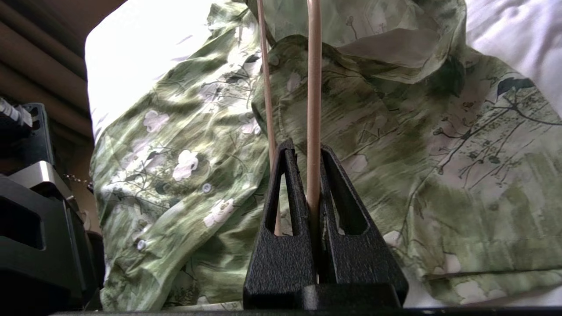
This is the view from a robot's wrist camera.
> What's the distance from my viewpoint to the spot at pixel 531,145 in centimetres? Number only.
24.8
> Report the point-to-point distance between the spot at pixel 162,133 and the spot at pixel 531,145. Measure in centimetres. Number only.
46.2
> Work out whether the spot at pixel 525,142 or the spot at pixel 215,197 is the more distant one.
spot at pixel 215,197
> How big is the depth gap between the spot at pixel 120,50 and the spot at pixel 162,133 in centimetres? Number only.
15.9
